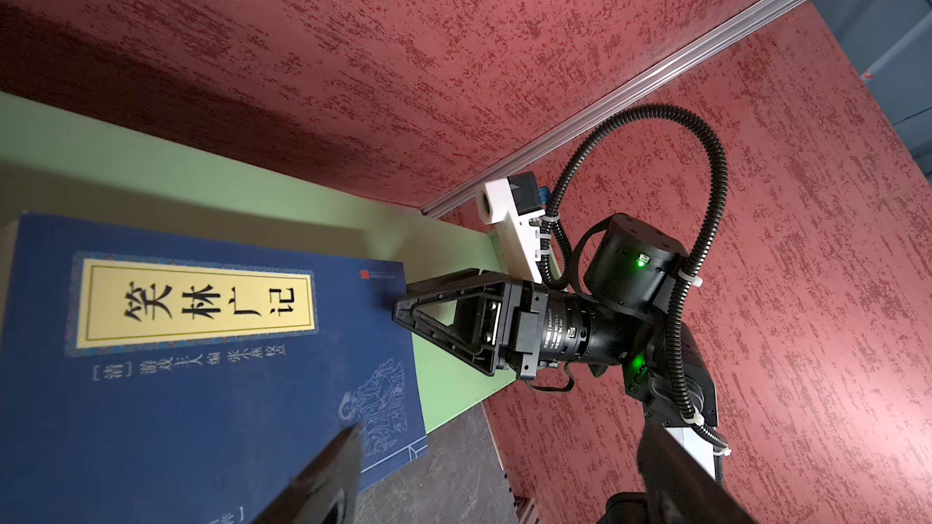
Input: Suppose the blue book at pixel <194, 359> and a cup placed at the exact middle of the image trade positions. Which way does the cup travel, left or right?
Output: Left
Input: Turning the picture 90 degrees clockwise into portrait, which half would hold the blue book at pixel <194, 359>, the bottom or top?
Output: Top
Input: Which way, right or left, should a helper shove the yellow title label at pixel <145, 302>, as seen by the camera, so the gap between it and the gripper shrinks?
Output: Right
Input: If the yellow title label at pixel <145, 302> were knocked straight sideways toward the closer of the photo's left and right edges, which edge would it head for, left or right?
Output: Left
